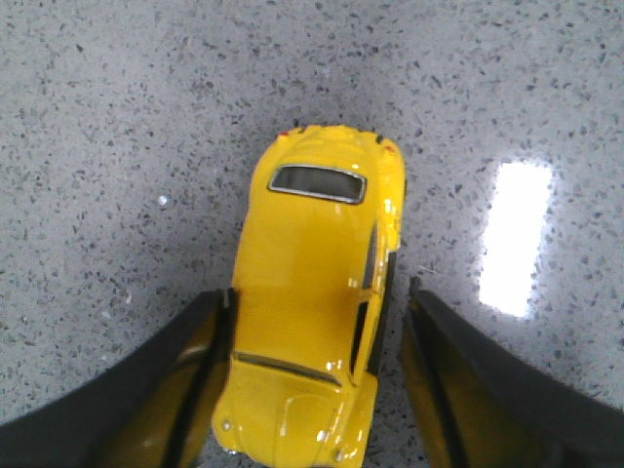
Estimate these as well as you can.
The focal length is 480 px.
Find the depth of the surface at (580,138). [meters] 0.145
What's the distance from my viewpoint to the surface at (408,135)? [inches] 6.1
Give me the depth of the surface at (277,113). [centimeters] 16.3
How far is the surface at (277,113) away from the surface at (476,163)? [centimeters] 6.7
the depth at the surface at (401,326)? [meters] 0.153
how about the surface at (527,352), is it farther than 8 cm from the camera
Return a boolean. True
